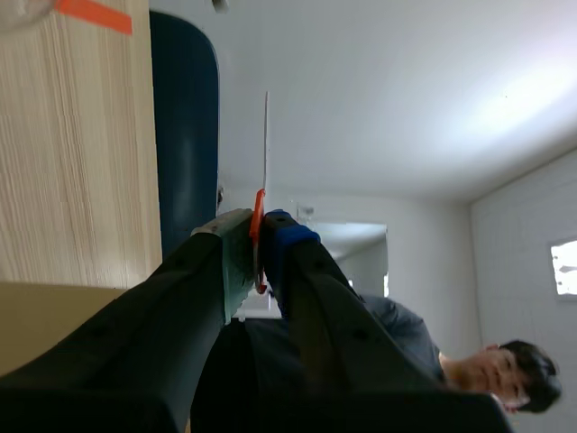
Is the surface at (137,98) further away from the camera than the surface at (553,199)? Answer: no
How far is the surface at (386,170) from me, looking through this camera (cm)? Answer: 244 centimeters
Q: distance between the surface at (386,170) and the surface at (365,140) (cm)? Answer: 46 centimeters
Which of the surface at (217,21) and the surface at (365,140) is the camera farther from? Answer: the surface at (365,140)
the surface at (496,209) or the surface at (93,308) nearer to camera Answer: the surface at (93,308)
What's the distance between the surface at (553,199) and the surface at (217,21) (cm)? Answer: 214 centimeters
How long would a straight line from the surface at (93,308) to the surface at (137,98) be (cm)? Answer: 31 centimeters
